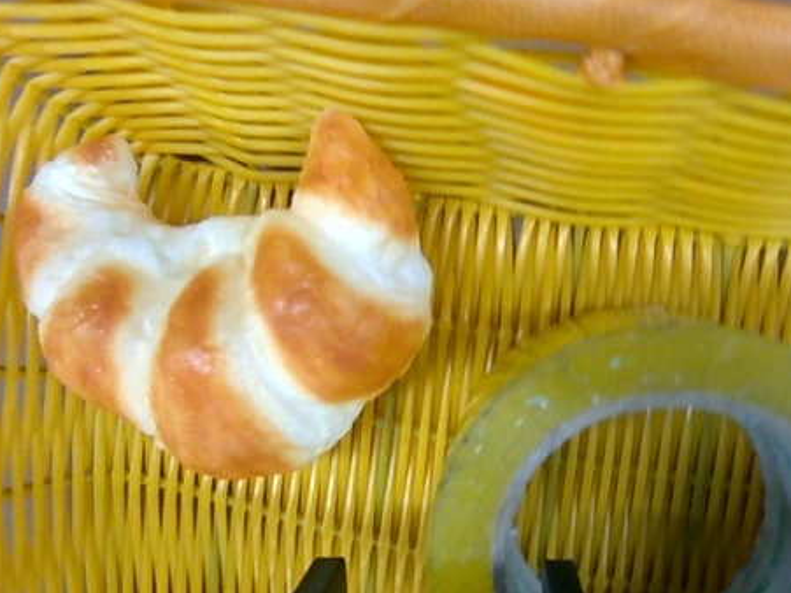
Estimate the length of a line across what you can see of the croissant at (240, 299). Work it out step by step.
Physical span ≈ 9.3 cm
Opposite edges: (39, 322), (432, 278)
Apparent span = sqrt((432 - 39)^2 + (322 - 278)^2) = 395 px
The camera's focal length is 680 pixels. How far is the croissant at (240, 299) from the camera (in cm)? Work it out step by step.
Distance from the camera = focal length * physical span / apparent span = 680 * 9.3 / 395 = 16.0 cm
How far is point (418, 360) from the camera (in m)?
0.196
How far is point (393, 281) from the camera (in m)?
0.155
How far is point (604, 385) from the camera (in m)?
0.143
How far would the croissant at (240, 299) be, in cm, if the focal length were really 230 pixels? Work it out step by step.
Distance from the camera = focal length * physical span / apparent span = 230 * 9.3 / 395 = 5.4 cm
